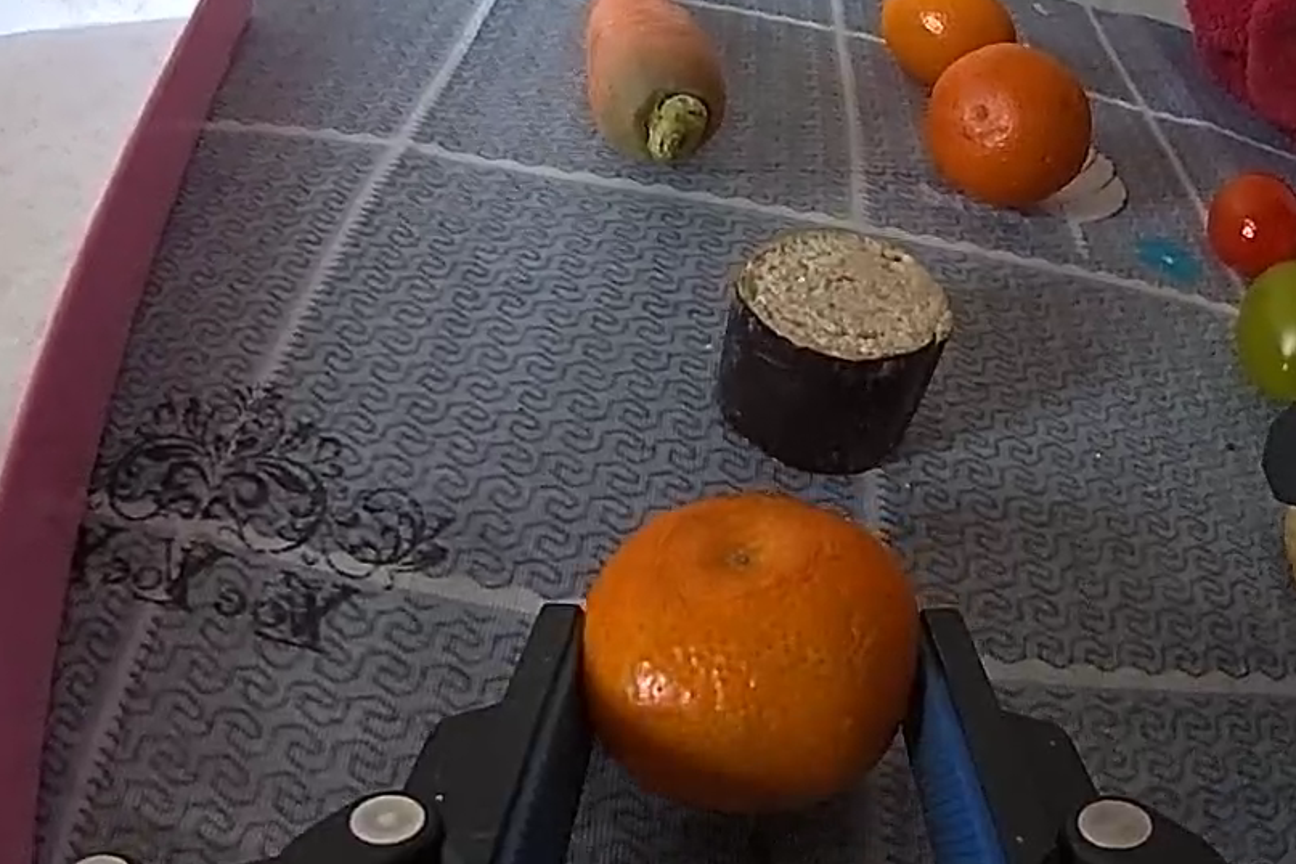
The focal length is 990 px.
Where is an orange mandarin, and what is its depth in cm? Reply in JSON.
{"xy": [749, 648], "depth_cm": 9.8}
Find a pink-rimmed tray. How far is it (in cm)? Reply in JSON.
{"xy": [111, 283], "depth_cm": 13.8}
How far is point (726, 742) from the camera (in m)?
0.10
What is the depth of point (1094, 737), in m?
0.14
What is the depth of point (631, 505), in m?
0.15
